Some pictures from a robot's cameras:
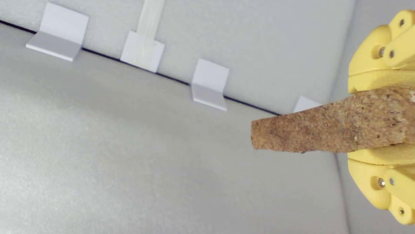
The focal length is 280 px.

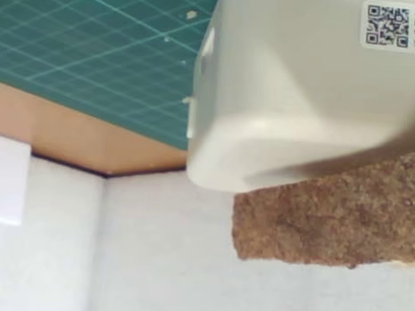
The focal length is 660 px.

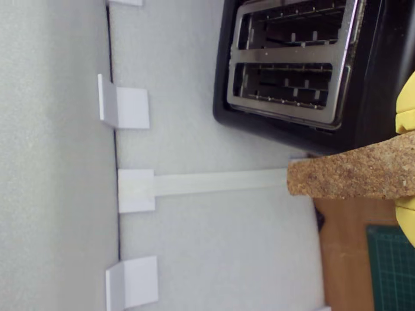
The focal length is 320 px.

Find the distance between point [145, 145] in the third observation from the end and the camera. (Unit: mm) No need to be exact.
434 mm
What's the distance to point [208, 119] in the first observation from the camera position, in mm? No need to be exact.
535 mm
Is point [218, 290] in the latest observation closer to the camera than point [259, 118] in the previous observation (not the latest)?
no
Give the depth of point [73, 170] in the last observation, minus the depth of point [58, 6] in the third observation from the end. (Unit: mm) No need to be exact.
-67 mm
